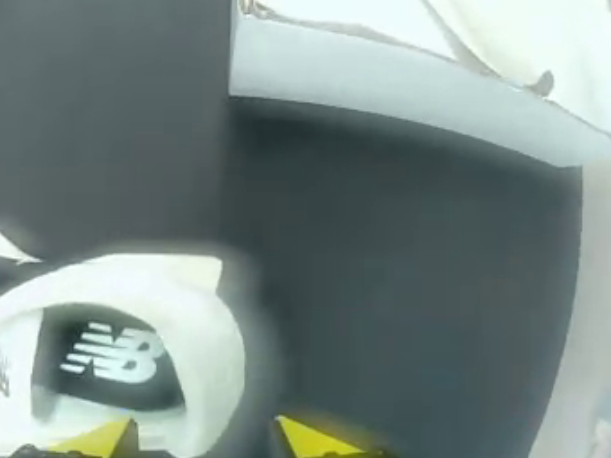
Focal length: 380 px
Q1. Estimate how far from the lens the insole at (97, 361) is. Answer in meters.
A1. 0.166

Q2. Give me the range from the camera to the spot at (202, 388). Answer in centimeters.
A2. 11.5

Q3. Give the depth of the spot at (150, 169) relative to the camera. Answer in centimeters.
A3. 21.2

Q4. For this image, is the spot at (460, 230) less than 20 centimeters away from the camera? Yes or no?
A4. no

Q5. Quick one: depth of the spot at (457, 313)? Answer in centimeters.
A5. 26.2

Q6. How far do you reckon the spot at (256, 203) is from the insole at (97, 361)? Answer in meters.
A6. 0.129

